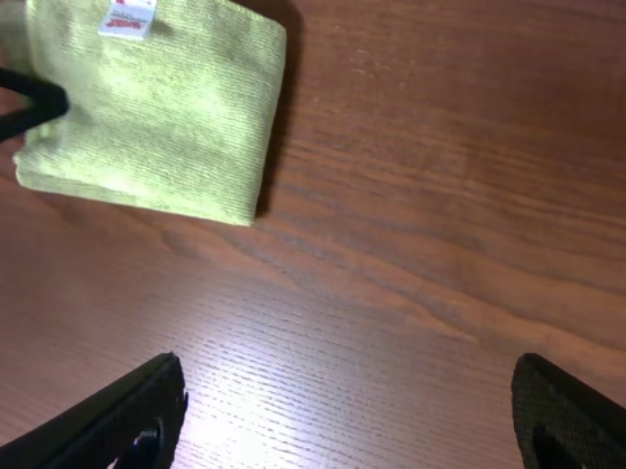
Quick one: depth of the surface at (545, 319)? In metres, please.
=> 0.228 metres
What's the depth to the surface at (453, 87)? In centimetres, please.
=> 24.5 centimetres
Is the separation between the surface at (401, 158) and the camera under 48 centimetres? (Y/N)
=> Y
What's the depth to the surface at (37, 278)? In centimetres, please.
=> 31.0 centimetres
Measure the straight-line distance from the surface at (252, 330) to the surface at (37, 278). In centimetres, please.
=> 16.4 centimetres
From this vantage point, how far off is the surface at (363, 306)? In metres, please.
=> 0.253 metres
